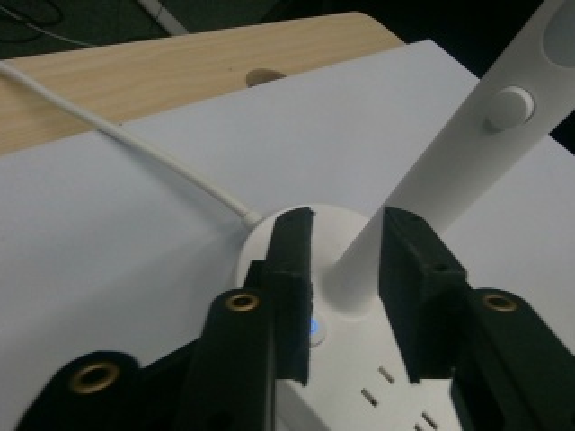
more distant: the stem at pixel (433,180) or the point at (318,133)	point at (318,133)
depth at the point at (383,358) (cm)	16.3
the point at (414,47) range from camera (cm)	43.0
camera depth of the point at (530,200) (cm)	32.8
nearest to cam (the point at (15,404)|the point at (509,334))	point at (509,334)
